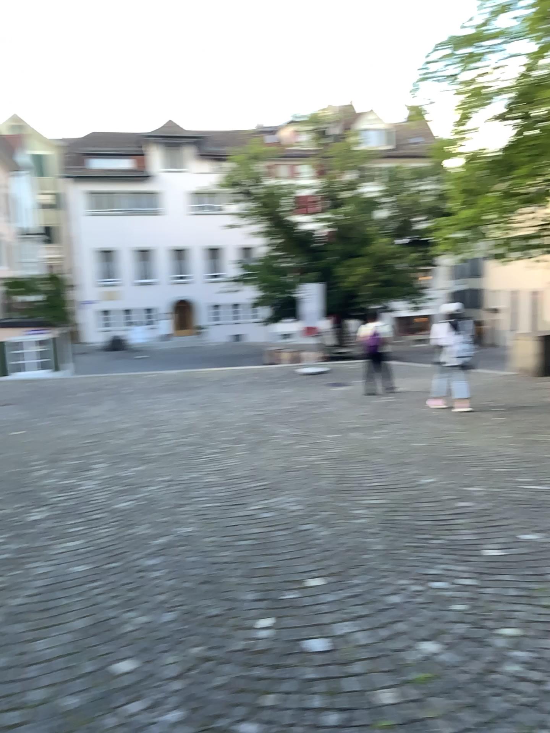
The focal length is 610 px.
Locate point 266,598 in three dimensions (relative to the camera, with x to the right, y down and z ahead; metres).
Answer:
(-0.04, 1.15, 2.94)

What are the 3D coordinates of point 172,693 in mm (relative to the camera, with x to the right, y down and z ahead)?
(-369, 1210, 2219)

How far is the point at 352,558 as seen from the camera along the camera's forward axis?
339 cm

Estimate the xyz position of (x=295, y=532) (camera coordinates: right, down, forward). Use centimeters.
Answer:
(13, 110, 387)

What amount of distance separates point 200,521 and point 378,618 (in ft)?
5.90

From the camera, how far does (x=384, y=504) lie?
14.4ft

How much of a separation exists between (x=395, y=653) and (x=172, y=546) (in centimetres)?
172

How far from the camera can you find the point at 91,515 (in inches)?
176

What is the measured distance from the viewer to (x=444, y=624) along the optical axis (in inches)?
102

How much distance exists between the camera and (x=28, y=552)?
3.75 meters

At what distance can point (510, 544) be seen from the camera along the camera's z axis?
11.4ft

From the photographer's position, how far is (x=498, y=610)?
271 cm

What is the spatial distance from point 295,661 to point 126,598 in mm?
1036

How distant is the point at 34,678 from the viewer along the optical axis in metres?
2.36

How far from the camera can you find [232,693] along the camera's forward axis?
2.20 meters
